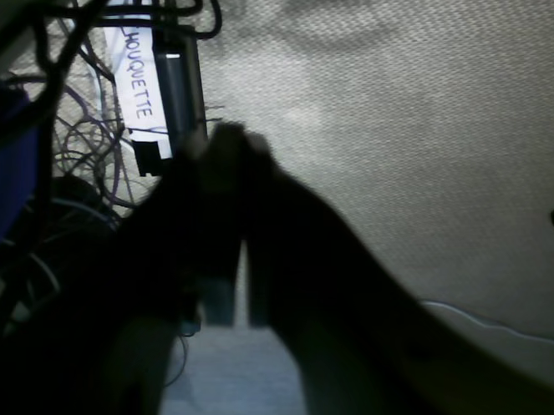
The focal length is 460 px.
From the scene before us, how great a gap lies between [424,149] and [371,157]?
0.273ft

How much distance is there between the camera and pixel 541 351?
112.5 centimetres

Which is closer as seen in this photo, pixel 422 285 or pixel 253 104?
pixel 253 104

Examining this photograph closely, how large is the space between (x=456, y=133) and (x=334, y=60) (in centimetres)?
23.4

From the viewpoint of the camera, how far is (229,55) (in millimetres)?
657

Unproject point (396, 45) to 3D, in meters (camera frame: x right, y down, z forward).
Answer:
(0.167, -0.231, 0.665)

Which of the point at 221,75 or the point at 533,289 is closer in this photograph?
the point at 221,75

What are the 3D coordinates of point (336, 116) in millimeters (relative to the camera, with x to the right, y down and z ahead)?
(90, -143, 728)

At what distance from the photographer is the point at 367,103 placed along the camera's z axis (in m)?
0.718

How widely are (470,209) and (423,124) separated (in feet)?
0.663

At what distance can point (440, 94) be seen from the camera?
2.339ft

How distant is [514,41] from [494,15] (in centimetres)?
5.1

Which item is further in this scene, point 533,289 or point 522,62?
point 533,289

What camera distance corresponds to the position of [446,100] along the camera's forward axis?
719 mm

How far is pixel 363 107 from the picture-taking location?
722mm

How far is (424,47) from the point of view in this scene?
66.9cm

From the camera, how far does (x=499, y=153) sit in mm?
777

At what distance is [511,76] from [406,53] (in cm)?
16.0

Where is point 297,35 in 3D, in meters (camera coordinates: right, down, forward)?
(0.026, -0.244, 0.647)

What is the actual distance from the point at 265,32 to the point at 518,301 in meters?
0.770

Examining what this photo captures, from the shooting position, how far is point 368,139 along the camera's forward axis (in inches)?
29.75
